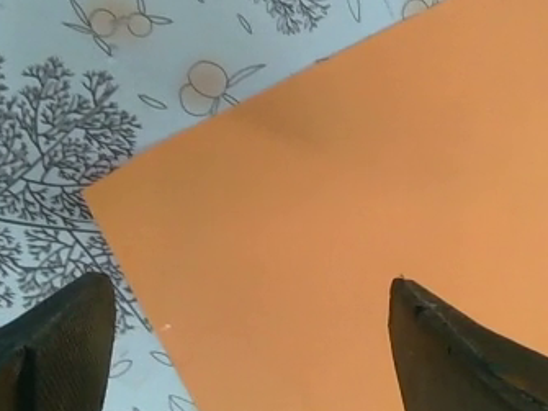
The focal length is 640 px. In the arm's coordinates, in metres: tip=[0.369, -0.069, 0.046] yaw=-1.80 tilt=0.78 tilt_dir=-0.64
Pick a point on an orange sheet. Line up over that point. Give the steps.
Orange sheet: pixel (547, 149)
Spot straight below the gripper: (205, 254)
Error right in the picture ~ 0.118 m
Error up in the picture ~ 0.027 m
Picture right, in the arm's axes = (cos(yaw), sin(yaw)) = (cos(-1.80), sin(-1.80)) = (-0.227, -0.974)
Picture up, in the arm's axes = (-sin(yaw), cos(yaw)) = (0.974, -0.227)
Move = error right * picture right + error up * picture up = 0.118 * (-0.227, -0.974) + 0.027 * (0.974, -0.227) = (0.000, -0.121) m
Goal = tip + move = (0.369, -0.069) + (0.000, -0.121) = (0.369, -0.190) m
Distance to move = sqrt(0.000**2 + (-0.121)**2) = 0.121 m
Already lined up (within 0.02 m)? 0.121 >= 0.02, so no
